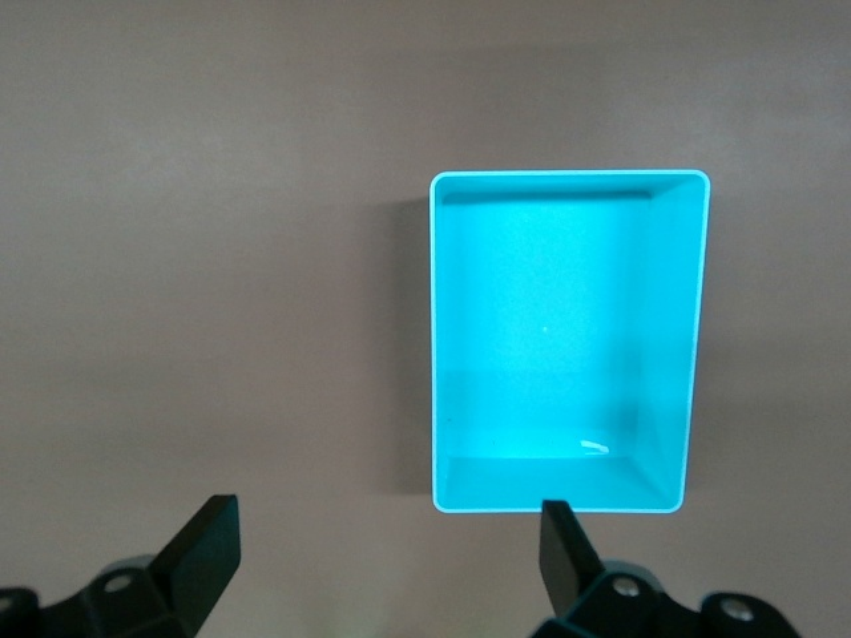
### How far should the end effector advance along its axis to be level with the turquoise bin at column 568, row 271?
15.3in

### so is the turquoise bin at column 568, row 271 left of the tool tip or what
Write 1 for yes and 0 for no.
0

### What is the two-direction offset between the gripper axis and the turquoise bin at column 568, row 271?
right: 6.4in; up: 2.6in

